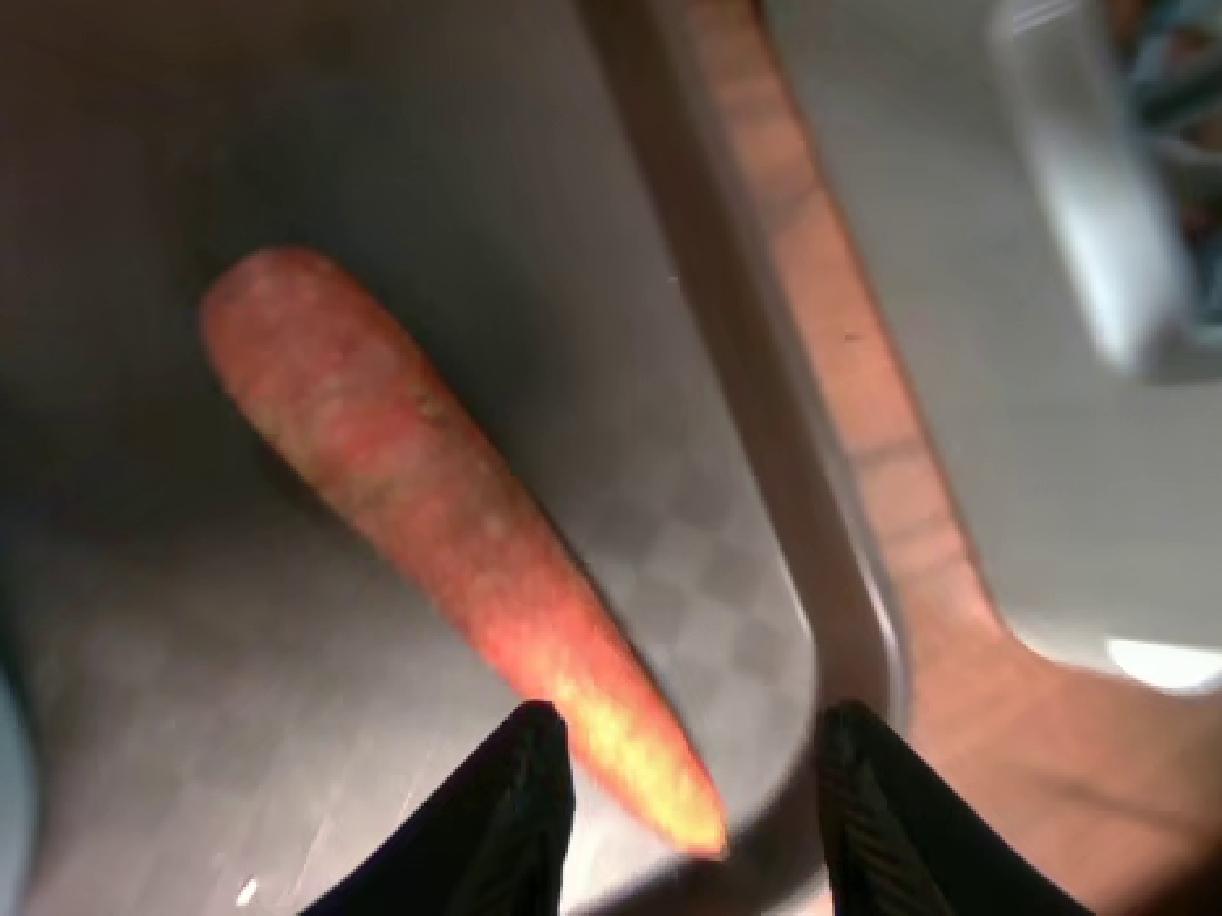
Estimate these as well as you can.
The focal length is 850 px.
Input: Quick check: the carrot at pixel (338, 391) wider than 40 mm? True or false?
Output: false
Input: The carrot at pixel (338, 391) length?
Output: The overall length of the carrot at pixel (338, 391) works out to 121 mm.
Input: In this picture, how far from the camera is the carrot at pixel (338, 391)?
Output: The range from the camera to the carrot at pixel (338, 391) is 130 mm.
